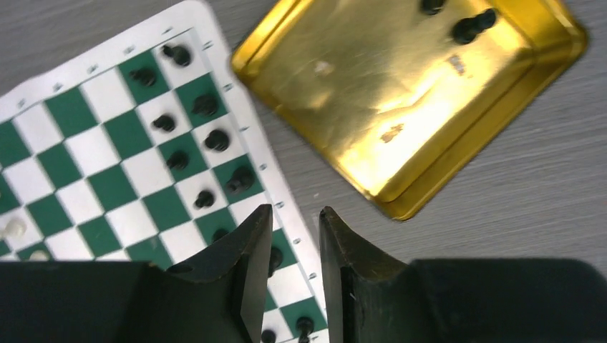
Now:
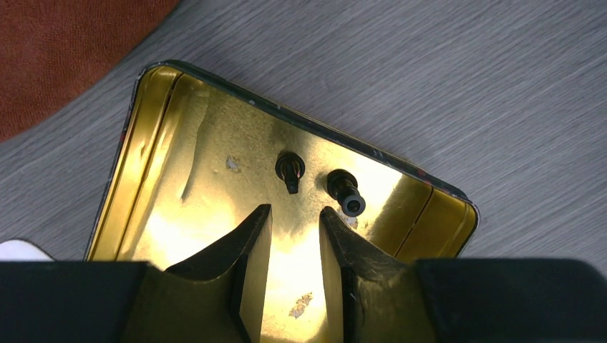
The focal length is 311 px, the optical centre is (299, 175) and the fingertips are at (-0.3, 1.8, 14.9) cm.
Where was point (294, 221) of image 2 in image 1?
[417, 53]
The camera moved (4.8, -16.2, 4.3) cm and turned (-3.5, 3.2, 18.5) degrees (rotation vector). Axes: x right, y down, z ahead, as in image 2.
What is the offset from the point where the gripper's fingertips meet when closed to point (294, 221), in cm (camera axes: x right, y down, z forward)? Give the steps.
In image 1: (417, 53)
Lens distortion: small
Without the rotation = (417, 53) rotated by (3.5, -3.2, -18.5) degrees = (353, 4)
Shift in y = 4 - 221 = -217 px
Pixels from centre = 4 - 175 = -171 px
Depth = (focal length × move down - pixels from centre × move ahead) / shift = (311 × (-16.2) - (-171) × 4.3) / (-217) = (-5038.2 - (-735.3)) / (-217) = -4302.9 / (-217) = 19.8 cm
Right of the camera = (x - centre x) × depth / focal length = (294 - 299) × 19.8 / 311 = -0.3 cm
Down from the camera = (y - centre y) × depth / focal length = (221 - 175) × 19.8 / 311 = 2.9 cm
From the fingertips = (right, down, depth) - fingertips = (-0.3, 2.9, 19.8) - (-0.3, 1.8, 14.9) = (0.0, 1.1, 4.9) cm
Would closing now pinch that exact spot? no
